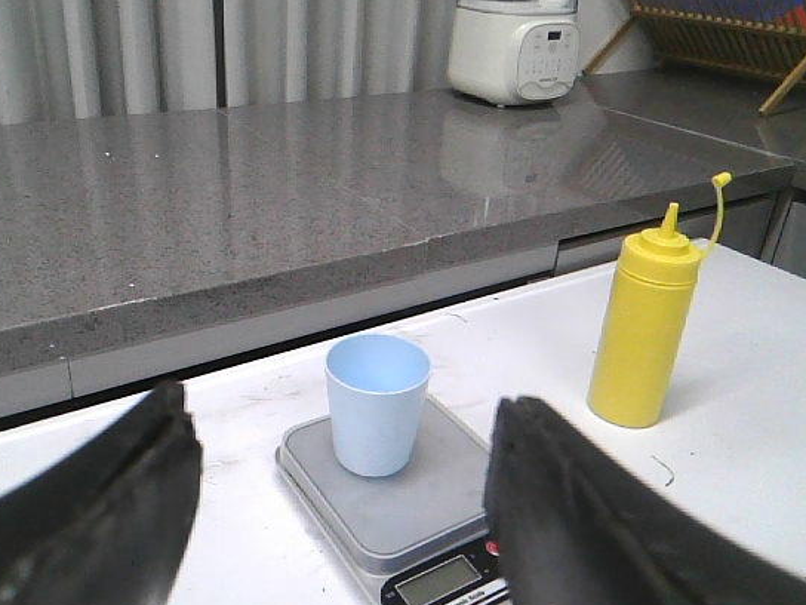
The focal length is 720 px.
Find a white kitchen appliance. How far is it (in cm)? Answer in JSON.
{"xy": [513, 52], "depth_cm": 127.8}
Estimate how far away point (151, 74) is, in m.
1.200
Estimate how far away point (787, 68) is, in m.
1.518
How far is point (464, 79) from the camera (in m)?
1.372
